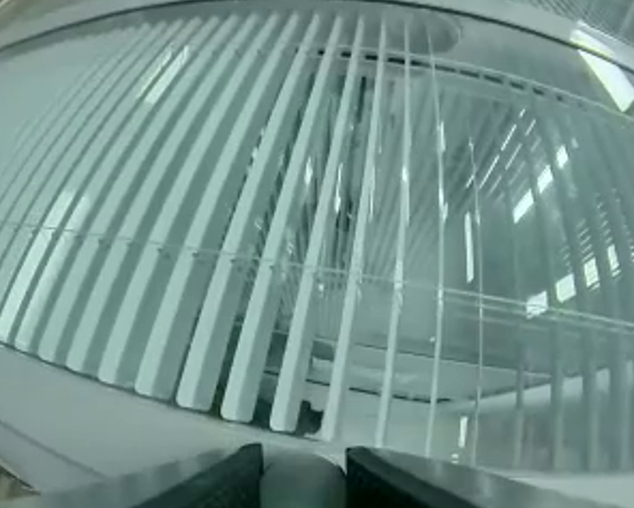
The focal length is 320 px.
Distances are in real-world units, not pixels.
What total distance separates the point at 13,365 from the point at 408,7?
0.428 m

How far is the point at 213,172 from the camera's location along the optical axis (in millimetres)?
205

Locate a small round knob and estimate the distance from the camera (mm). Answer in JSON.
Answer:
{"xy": [298, 506], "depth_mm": 93}

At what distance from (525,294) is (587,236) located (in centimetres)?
7.0

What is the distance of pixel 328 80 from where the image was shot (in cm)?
25.2

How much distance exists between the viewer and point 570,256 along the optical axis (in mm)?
166

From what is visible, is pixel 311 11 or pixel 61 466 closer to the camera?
pixel 61 466

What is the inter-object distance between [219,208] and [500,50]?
0.989ft

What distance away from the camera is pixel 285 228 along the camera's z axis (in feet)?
0.583

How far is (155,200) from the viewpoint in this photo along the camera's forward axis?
0.621 feet

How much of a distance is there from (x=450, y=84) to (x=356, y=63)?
8.0 cm

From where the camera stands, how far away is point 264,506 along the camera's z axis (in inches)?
3.62

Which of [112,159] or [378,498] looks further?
[112,159]

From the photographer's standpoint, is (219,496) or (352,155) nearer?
(219,496)

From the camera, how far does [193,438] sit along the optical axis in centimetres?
9.9

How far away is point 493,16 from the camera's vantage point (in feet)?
0.928

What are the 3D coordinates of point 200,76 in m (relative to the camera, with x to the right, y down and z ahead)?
(-0.100, -0.158, 0.259)

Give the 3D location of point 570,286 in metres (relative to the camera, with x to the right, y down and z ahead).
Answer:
(0.142, 0.015, 0.156)

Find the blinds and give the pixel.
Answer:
(315, 206)
